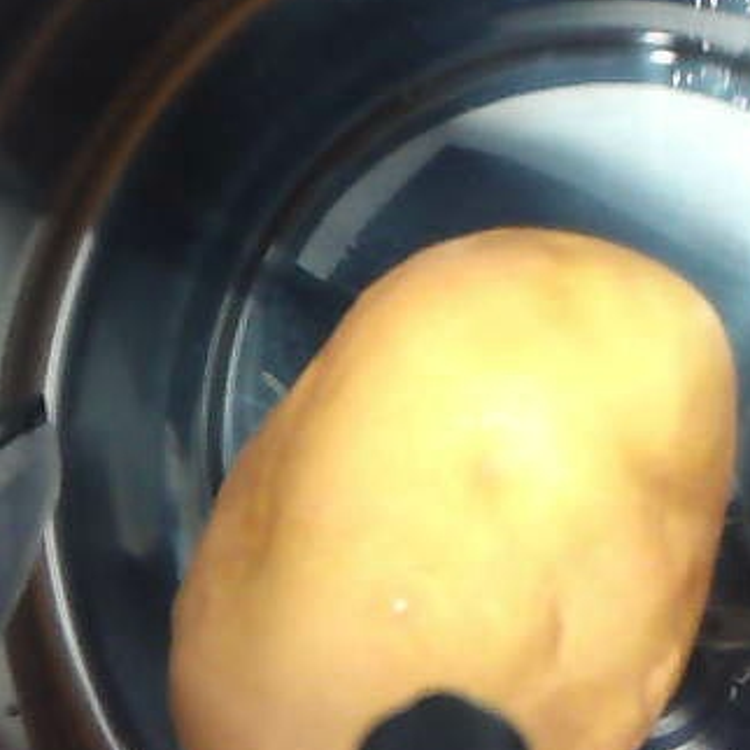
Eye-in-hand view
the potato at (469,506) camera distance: 108 mm.
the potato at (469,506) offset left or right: Right 4 mm.
